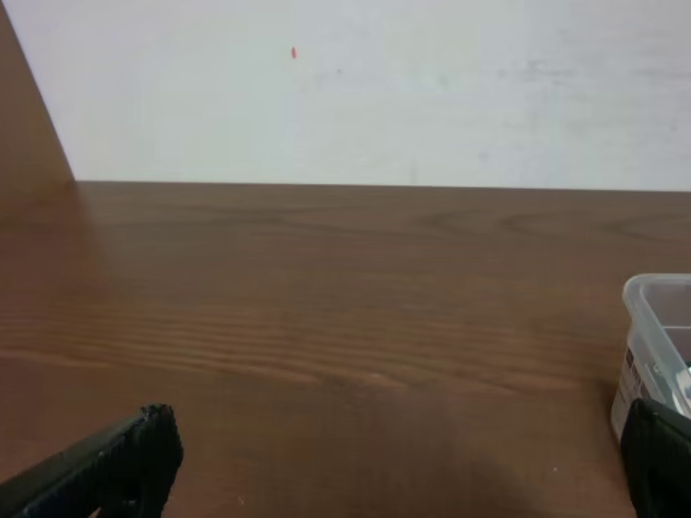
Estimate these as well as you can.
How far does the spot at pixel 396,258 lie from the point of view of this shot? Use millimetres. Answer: Maybe 470 millimetres.
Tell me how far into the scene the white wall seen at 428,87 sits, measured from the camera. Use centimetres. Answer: It's 55 centimetres away.
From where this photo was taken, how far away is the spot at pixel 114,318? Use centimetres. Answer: Around 42 centimetres.
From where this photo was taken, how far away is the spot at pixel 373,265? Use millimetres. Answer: Looks like 461 millimetres.
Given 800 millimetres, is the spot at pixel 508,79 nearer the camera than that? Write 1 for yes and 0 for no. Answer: 1
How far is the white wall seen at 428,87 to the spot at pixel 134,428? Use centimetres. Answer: Roughly 53 centimetres.
